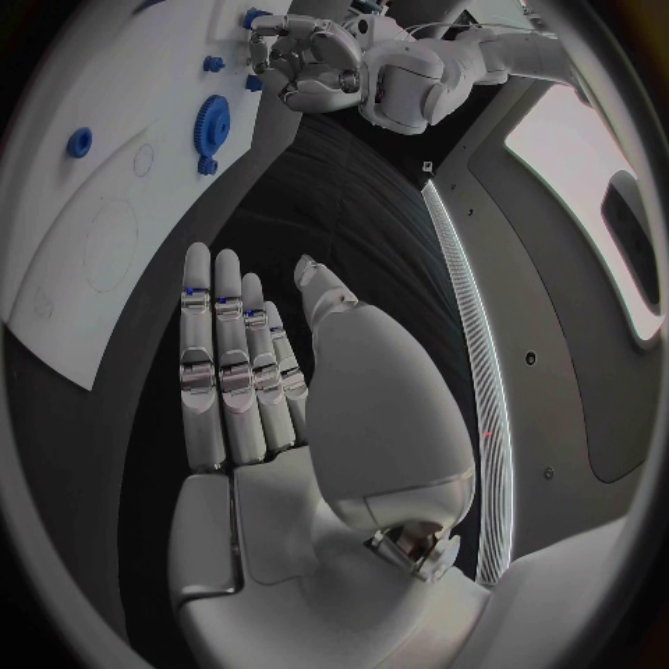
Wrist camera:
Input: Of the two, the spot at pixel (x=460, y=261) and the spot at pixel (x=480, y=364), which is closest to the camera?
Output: the spot at pixel (x=480, y=364)
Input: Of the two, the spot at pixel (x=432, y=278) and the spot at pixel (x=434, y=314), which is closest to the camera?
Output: the spot at pixel (x=434, y=314)
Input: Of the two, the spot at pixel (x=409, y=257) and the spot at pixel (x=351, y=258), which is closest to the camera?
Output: the spot at pixel (x=351, y=258)
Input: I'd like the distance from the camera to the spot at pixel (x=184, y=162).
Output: 13.4 cm
